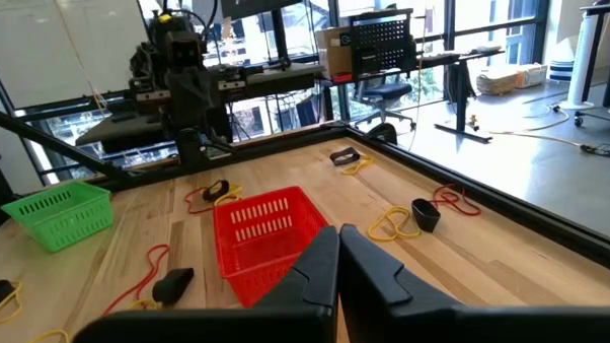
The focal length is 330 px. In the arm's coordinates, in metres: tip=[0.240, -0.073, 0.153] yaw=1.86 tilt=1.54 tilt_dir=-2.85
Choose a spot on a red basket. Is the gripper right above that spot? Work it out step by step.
Red basket: pixel (264, 238)
Where the gripper would land: below the picture
Offset right in the picture ≈ -0.090 m
Offset up in the picture ≈ 0.277 m
Picture right, in the arm's axes = (cos(yaw), sin(yaw)) = (cos(1.86), sin(1.86)) = (-0.285, 0.958)
Picture up, in the arm's axes = (-sin(yaw), cos(yaw)) = (-0.958, -0.285)
Move = offset right × picture right + offset up × picture up = -0.090 × (-0.285, 0.958) + 0.277 × (-0.958, -0.285) = (-0.240, -0.165) m
Target = tip + move = (0.240, -0.073) + (-0.240, -0.165) = (0.000, -0.238) m
Distance to move = √((-0.240)² + (-0.165)²) = 0.291 m
Lined up (within 0.02 m)? 0.291 ≥ 0.02, so no
